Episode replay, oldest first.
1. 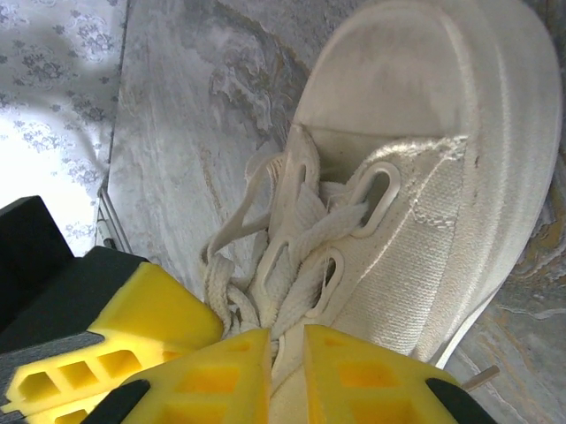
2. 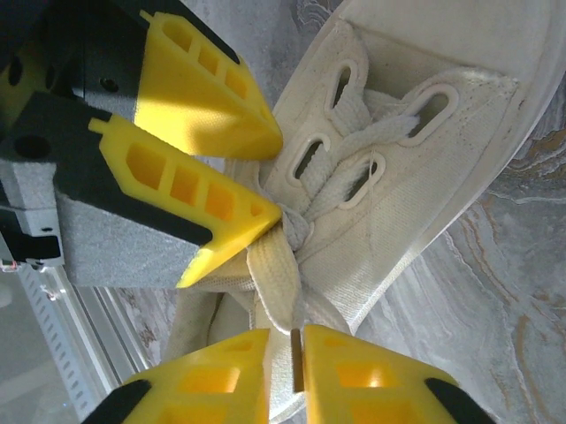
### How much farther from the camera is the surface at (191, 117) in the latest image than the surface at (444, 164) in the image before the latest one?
3.7 centimetres

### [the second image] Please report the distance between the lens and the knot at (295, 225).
12.0 centimetres

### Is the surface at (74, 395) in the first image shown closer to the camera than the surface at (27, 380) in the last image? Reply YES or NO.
YES

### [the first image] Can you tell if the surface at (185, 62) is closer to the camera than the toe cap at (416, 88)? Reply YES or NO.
NO

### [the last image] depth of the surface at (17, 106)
7.9 centimetres

